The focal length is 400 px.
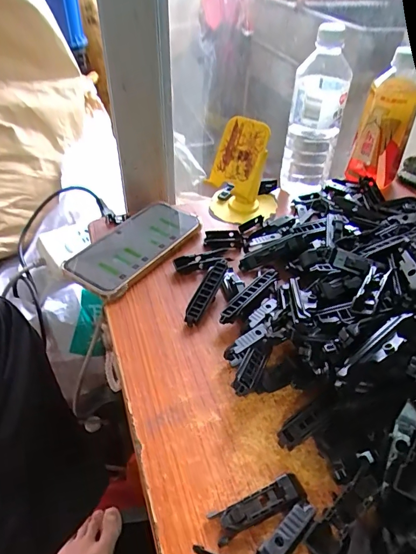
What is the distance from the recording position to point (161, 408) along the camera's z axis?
331 millimetres

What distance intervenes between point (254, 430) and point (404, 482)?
11.0cm

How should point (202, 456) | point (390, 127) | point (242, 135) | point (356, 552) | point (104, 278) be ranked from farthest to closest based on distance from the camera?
1. point (390, 127)
2. point (242, 135)
3. point (104, 278)
4. point (202, 456)
5. point (356, 552)

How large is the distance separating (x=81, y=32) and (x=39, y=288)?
5.014ft

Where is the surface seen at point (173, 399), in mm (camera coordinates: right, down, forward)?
(-29, 102, 338)

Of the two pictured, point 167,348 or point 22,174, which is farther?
point 22,174

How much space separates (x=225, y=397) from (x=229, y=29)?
464 mm

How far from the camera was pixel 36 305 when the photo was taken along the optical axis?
22.95 inches

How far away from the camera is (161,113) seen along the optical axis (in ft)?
1.684

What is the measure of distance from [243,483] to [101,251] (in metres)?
0.291

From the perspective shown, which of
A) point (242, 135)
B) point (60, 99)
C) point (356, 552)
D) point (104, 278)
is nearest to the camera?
point (356, 552)

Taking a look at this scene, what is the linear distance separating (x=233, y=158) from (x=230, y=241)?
106 mm

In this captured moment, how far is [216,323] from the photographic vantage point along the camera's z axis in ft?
1.343

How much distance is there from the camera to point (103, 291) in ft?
1.356

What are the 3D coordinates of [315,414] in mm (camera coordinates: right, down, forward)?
(83, 106, 312)

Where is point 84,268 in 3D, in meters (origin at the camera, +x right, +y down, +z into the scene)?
(-0.134, -0.009, 0.440)

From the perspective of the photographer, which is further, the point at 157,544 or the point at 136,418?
the point at 136,418

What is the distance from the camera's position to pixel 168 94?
0.536 meters

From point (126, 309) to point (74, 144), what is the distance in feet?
1.434

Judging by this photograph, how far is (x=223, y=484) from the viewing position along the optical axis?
0.290 meters

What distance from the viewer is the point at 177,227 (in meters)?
0.511

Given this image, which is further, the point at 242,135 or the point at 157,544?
the point at 242,135

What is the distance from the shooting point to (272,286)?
421 mm
